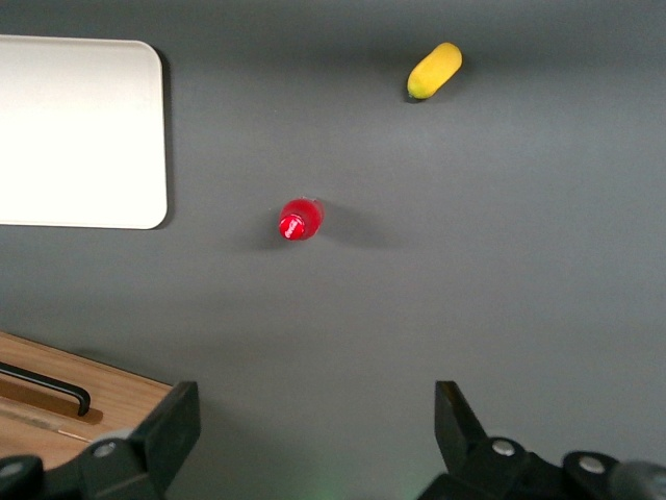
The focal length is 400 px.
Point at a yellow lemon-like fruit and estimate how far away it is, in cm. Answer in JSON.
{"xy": [440, 65], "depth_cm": 52.9}
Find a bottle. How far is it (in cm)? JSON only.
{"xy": [302, 216], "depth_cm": 44.8}
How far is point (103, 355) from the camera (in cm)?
65.1
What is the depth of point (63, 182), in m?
0.601
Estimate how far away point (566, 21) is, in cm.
56.6
